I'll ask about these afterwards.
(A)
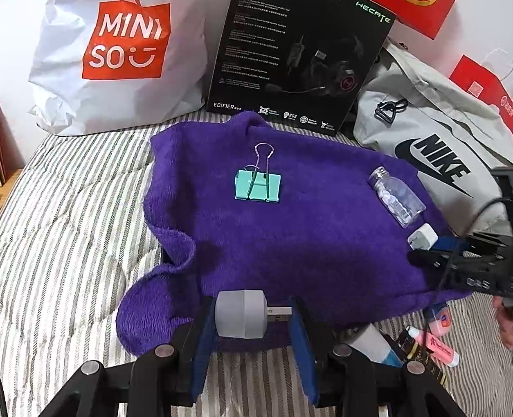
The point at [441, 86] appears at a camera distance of 26.1 cm.
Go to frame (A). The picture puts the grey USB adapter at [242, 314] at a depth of 9.9 cm.
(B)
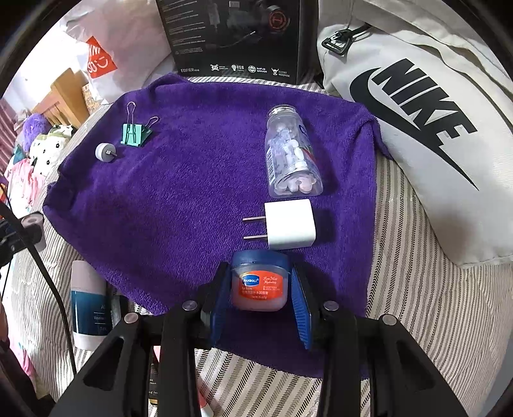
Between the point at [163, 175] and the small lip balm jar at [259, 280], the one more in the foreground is the small lip balm jar at [259, 280].
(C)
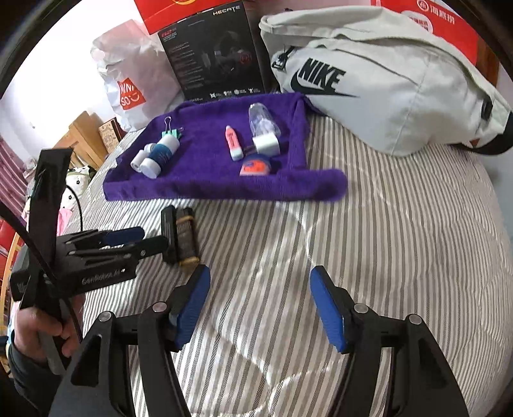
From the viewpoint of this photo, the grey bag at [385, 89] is 15.4 cm away.
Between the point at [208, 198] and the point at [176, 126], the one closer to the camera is the point at [208, 198].
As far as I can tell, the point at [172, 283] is 18.6 cm from the camera.
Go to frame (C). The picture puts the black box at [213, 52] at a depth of 29.2 cm.
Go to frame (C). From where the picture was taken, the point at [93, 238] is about 16.0 cm away.
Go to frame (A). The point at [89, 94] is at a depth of 20.7 cm.
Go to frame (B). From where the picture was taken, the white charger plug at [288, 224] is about 11.1 cm away.
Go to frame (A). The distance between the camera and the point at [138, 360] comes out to 6.4 cm.
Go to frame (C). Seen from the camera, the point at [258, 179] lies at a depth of 19.0 cm.
